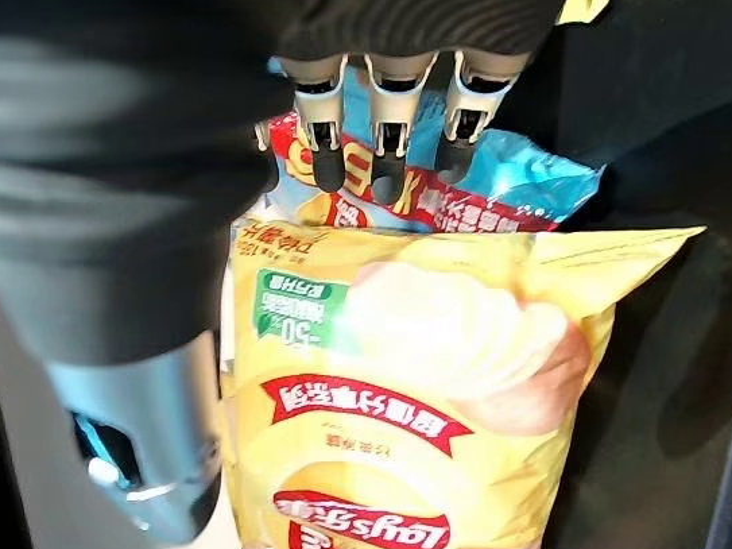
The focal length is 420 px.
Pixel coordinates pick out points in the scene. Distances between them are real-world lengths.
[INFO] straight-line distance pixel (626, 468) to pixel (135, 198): 21.8 centimetres
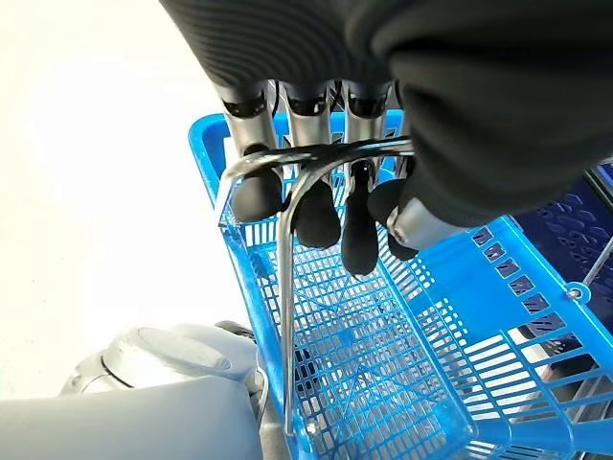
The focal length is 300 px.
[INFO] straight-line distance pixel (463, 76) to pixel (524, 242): 33.8 centimetres
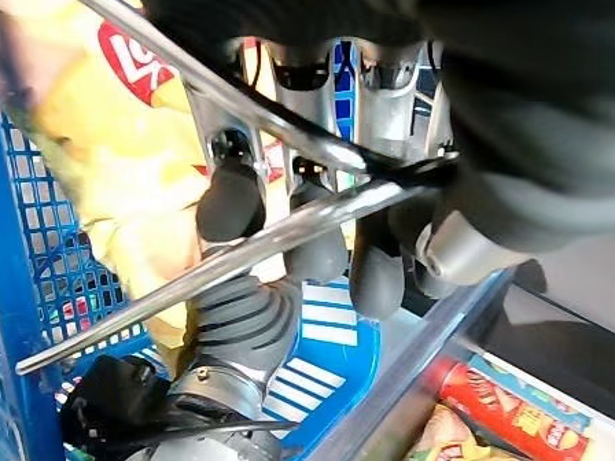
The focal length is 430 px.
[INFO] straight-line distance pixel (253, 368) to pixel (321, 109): 15.6 centimetres
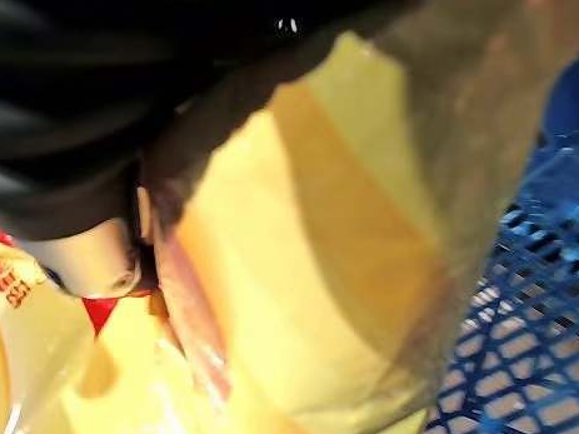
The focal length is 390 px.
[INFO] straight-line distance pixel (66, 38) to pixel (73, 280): 4.6 centimetres
